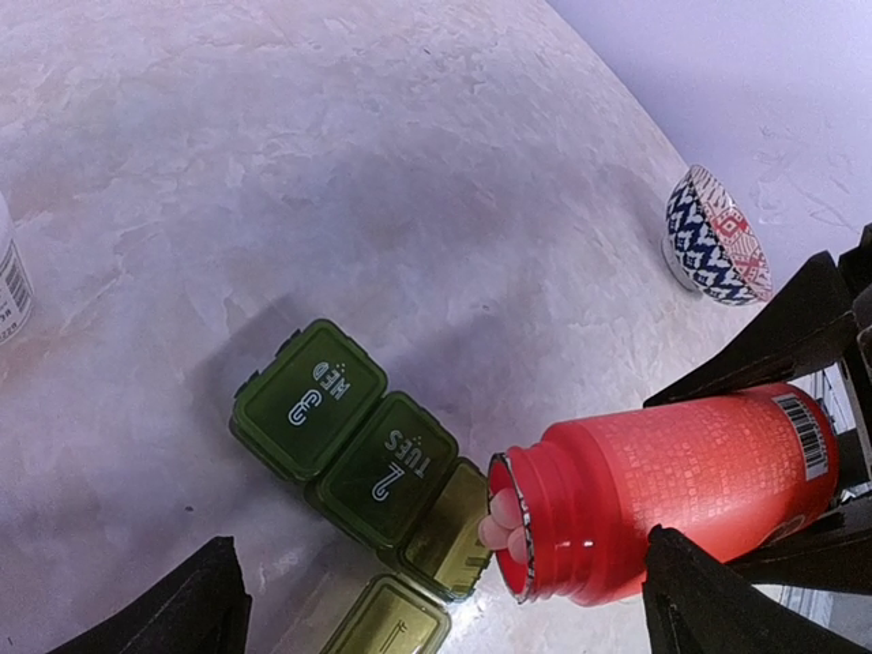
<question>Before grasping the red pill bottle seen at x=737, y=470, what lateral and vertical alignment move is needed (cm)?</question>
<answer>right 7.3 cm, then up 1.1 cm</answer>
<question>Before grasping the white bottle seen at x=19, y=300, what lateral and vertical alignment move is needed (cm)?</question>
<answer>left 11.5 cm, then up 5.1 cm</answer>
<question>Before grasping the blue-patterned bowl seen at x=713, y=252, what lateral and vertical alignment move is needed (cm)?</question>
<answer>right 18.1 cm, then up 0.9 cm</answer>
